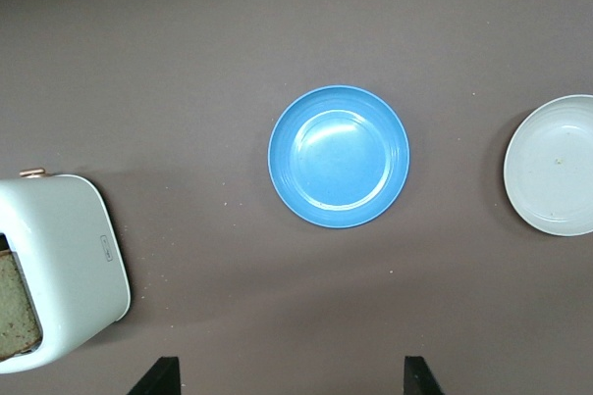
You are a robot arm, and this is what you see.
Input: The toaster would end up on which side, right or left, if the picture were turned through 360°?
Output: Left
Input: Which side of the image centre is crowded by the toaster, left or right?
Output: Left
